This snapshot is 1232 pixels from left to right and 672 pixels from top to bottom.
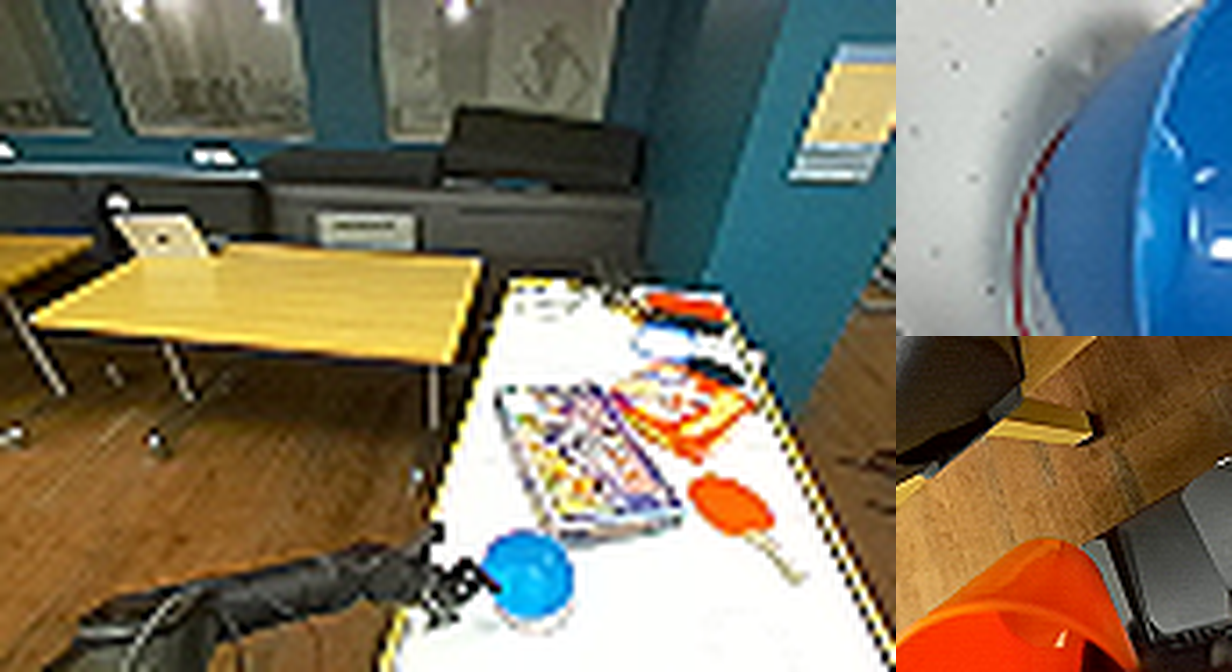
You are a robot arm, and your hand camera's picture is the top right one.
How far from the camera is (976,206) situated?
0.667 feet

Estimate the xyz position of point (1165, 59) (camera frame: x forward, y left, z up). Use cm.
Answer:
(16.3, -2.5, 2.8)

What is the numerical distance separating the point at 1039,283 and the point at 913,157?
0.226ft

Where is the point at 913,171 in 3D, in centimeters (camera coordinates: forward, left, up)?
(18.6, 4.5, -0.1)

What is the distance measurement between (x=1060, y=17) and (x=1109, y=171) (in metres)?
0.089

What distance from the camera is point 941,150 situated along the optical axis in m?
0.193

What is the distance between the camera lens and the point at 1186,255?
276 millimetres

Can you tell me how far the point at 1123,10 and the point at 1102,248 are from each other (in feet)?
0.417

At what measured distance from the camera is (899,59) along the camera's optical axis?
182 millimetres

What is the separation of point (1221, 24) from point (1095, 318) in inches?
4.50

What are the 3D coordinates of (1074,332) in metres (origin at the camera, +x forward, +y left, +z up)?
(0.187, -0.003, -0.048)

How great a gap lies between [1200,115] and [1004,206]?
9.7 centimetres

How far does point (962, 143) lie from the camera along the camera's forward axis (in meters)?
0.199

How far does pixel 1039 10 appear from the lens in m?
0.224

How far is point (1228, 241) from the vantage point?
0.275m

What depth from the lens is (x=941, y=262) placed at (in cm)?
19.3

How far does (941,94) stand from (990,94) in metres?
0.020

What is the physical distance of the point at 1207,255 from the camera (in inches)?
10.87
